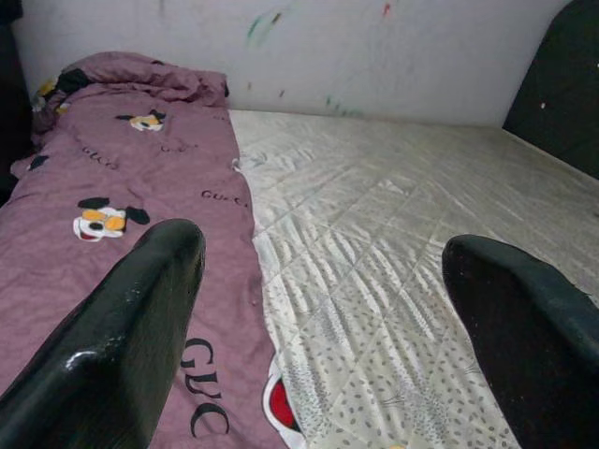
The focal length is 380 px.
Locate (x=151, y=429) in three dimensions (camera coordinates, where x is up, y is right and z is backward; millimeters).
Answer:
(-40, -29, -74)

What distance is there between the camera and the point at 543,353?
0.211 ft

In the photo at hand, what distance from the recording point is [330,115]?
4.806ft

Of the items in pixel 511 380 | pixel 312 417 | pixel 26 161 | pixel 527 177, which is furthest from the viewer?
pixel 527 177

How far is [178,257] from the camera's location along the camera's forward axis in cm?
8.2

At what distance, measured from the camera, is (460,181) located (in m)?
1.134

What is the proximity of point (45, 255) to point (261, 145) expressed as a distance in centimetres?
65.4

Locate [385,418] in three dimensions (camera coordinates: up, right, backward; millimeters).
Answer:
(-240, 103, -468)

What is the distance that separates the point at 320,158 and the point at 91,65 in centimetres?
71.3

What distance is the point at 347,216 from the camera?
85.0 centimetres

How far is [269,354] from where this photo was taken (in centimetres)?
47.9

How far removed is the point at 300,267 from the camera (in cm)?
67.8

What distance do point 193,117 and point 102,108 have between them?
23.9cm

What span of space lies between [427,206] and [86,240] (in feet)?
2.467

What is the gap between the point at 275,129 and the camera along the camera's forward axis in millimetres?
1222

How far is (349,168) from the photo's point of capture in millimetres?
1067

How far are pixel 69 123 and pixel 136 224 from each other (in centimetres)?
45.9

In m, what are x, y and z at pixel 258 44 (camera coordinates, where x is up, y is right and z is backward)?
(0.597, -0.143, -1.254)

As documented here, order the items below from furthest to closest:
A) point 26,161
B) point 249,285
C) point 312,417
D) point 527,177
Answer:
point 527,177 → point 26,161 → point 249,285 → point 312,417

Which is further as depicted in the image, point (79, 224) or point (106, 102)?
point (106, 102)

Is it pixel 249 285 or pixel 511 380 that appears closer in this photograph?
pixel 511 380

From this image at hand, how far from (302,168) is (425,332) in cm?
56.0
